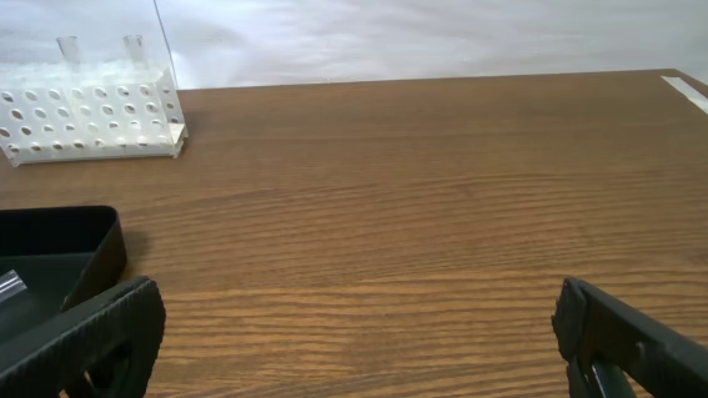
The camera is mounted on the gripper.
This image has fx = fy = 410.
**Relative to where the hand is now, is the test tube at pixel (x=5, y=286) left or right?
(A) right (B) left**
B

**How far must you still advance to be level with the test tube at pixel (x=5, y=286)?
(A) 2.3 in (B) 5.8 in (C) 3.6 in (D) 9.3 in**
B

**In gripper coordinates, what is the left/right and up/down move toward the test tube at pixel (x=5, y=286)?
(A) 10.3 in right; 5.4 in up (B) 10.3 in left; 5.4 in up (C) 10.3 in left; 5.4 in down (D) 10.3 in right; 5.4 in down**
C

